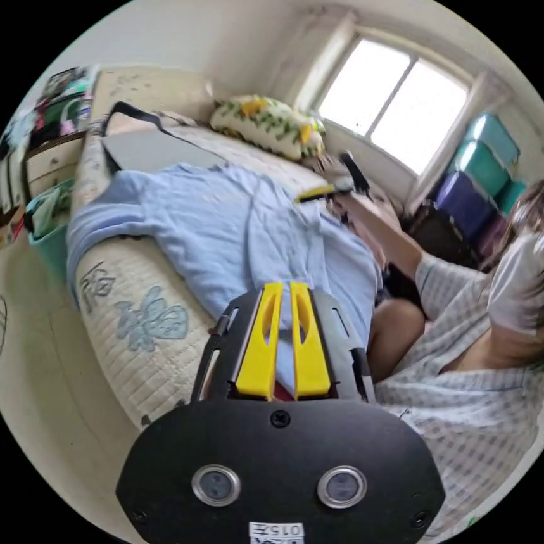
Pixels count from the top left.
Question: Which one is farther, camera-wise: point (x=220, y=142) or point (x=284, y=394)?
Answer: Point (x=220, y=142).

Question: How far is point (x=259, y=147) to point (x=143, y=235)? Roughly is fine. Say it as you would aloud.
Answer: One hundred sixty-three centimetres.

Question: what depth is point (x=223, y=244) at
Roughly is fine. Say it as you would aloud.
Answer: Thirty centimetres.

